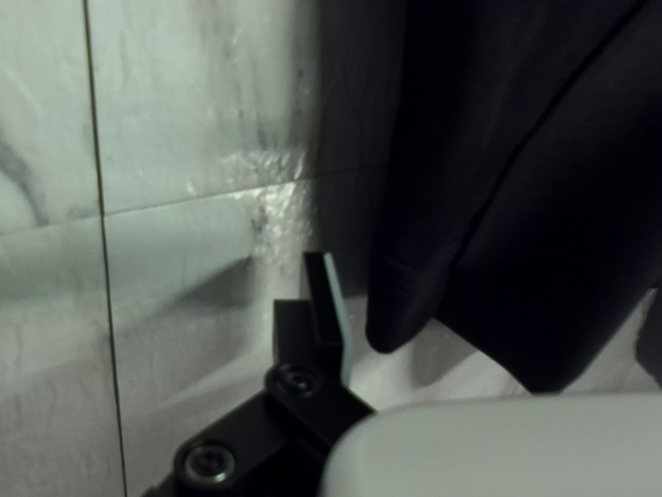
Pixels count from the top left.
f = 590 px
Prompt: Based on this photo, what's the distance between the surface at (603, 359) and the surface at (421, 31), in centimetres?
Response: 27 cm.

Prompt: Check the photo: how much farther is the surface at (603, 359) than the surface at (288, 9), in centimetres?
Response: 21 cm.

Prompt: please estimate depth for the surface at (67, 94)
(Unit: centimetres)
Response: 11 cm.

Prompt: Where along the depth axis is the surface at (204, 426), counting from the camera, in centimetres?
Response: 17 cm.

